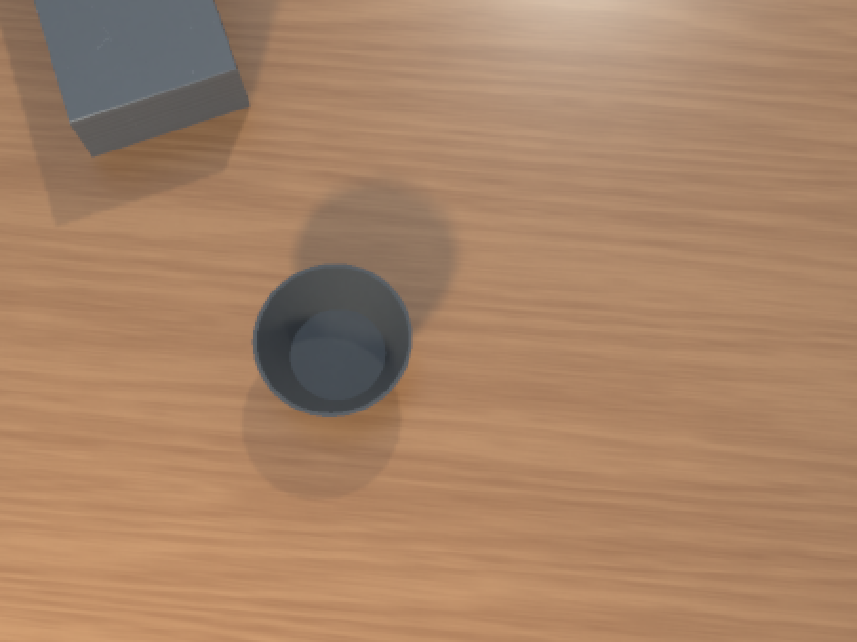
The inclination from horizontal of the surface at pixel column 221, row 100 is 90 deg.
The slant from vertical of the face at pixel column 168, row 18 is 90 deg.
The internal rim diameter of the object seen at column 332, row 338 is 2.4 inches.
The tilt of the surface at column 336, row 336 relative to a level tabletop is 0 deg.
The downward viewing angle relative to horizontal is 72 deg.
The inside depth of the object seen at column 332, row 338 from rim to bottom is 0.9 inches.
